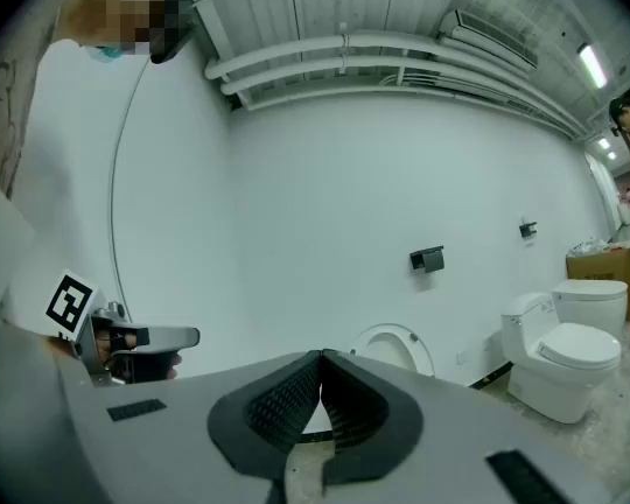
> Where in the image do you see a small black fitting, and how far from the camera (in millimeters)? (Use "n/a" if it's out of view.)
<426, 259>, 693 mm
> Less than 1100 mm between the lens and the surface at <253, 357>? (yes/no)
Yes
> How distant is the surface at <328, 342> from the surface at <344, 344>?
76 mm
